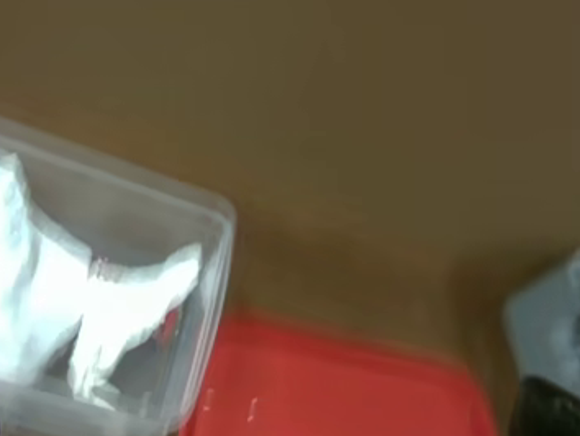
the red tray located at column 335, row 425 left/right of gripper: Right
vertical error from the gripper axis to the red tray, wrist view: 11.7 inches down
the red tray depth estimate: 18.3 inches
